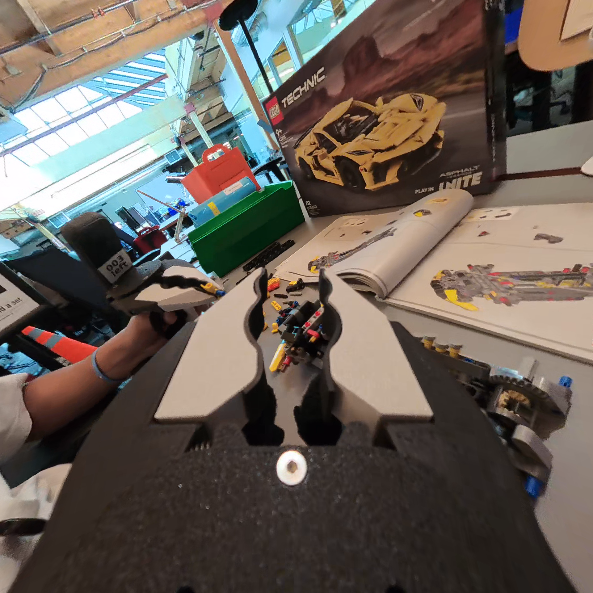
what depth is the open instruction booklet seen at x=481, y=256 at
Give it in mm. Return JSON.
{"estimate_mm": 255}
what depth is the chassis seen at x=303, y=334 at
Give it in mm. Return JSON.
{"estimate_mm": 246}
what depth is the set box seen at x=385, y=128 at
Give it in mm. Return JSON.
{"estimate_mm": 384}
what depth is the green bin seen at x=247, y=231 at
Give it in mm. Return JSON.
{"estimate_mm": 583}
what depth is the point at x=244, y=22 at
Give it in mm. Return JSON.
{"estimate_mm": 2356}
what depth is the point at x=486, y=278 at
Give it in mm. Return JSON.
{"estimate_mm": 231}
